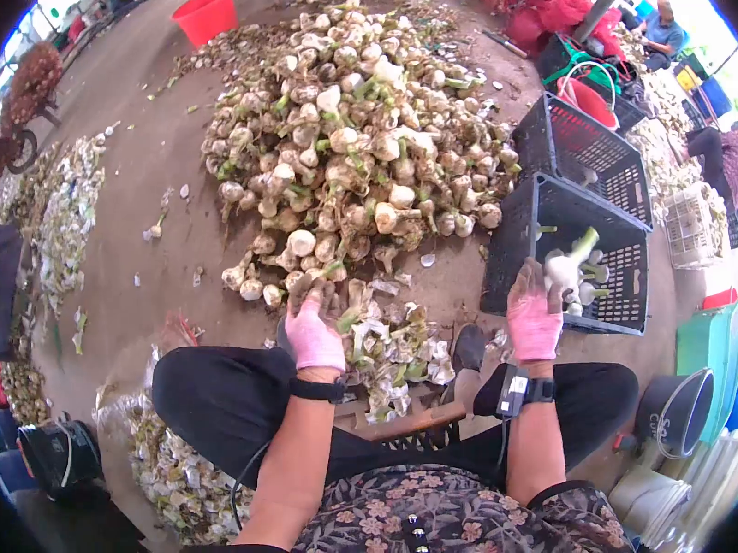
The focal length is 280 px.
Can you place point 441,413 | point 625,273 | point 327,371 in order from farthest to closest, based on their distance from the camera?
point 625,273 → point 441,413 → point 327,371

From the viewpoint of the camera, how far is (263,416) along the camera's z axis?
0.306m

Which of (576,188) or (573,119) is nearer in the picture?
(576,188)

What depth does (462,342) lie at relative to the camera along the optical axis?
0.633m

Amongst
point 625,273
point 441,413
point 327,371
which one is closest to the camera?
point 327,371

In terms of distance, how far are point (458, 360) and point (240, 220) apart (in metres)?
0.664

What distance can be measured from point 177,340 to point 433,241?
735 millimetres

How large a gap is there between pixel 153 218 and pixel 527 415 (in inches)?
41.70

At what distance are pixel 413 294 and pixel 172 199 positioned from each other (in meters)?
0.783

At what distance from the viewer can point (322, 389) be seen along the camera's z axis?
31.4 cm

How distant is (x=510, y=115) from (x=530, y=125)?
0.563 feet

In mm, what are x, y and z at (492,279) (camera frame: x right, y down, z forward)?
(312, 8, 669)

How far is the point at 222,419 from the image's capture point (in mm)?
277

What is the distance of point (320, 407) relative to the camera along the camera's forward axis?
0.308 metres

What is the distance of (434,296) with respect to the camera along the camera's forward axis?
2.235 feet

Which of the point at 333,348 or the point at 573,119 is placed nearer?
the point at 333,348

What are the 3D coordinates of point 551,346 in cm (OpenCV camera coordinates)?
(26.1, 10.2, 33.8)

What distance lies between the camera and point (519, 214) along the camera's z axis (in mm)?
559

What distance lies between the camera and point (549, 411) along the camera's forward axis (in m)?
0.300

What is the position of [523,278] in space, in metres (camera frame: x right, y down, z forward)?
(0.229, 0.004, 0.376)

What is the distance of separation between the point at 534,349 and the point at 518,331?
0.038 m

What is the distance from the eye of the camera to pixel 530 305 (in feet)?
1.296
